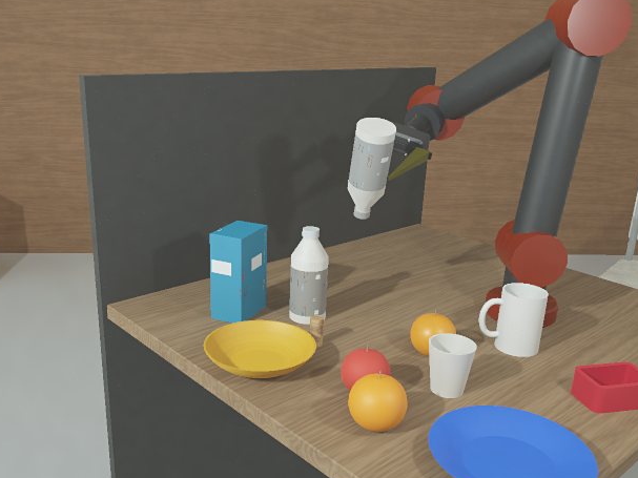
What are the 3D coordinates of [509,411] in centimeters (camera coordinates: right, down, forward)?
(26.2, 23.8, 91.1)

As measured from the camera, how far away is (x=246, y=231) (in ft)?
3.863

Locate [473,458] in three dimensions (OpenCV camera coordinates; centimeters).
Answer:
(19.6, 27.9, 83.4)

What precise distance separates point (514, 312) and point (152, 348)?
61.6 centimetres

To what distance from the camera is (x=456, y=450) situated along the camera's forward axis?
0.845m

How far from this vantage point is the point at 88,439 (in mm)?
2205

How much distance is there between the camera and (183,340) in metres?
1.117

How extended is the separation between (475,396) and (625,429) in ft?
0.676

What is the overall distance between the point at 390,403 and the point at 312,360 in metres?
0.240

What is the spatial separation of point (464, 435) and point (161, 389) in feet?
2.411

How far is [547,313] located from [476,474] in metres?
0.496

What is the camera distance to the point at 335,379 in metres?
1.015

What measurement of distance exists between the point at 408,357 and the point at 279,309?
28.5 cm

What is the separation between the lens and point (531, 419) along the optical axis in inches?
35.32

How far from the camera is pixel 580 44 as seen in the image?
3.548ft

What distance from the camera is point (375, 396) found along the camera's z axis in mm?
856

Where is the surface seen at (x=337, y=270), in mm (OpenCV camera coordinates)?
(42, 71, 1476)

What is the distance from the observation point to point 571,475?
0.801m
